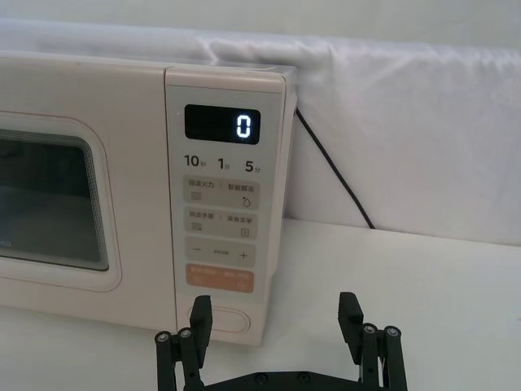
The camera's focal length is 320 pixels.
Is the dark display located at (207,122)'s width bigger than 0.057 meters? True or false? false
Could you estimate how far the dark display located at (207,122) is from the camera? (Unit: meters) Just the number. 0.225
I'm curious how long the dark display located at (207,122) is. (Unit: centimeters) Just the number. 5.3
